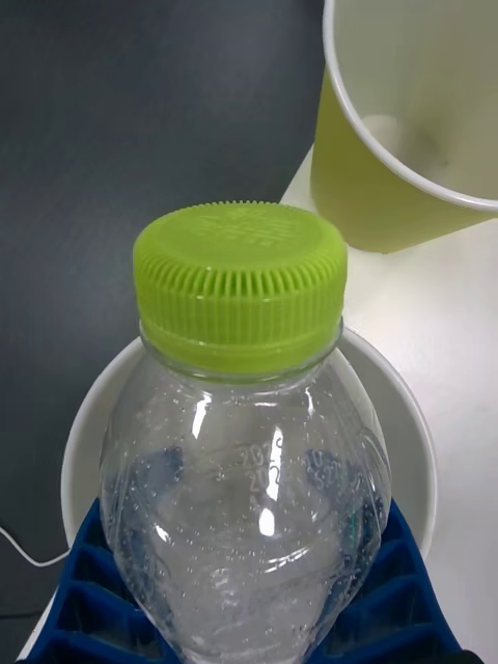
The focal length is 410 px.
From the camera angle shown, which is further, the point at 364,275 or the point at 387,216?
the point at 364,275

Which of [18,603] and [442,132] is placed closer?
[442,132]

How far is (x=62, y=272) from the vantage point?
479mm

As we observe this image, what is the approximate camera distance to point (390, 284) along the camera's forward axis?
1.516ft

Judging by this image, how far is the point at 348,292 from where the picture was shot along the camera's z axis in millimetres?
463

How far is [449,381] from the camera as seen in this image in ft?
1.502

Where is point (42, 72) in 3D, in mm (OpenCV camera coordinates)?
(-251, -320, 494)

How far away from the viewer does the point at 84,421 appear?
0.739 feet

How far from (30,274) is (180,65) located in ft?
1.004

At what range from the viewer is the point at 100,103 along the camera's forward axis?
48.8 centimetres

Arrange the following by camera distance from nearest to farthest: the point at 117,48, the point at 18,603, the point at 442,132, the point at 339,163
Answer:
the point at 339,163 < the point at 442,132 < the point at 18,603 < the point at 117,48

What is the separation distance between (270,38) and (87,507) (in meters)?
0.528

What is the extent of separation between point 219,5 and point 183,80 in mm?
101

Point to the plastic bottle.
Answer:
(249, 488)

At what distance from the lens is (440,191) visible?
0.757 feet

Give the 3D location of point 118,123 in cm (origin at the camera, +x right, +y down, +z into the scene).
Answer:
(-15.4, -25.2, 48.6)

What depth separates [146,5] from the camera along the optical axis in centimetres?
48.8

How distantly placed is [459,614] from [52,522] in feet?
1.530
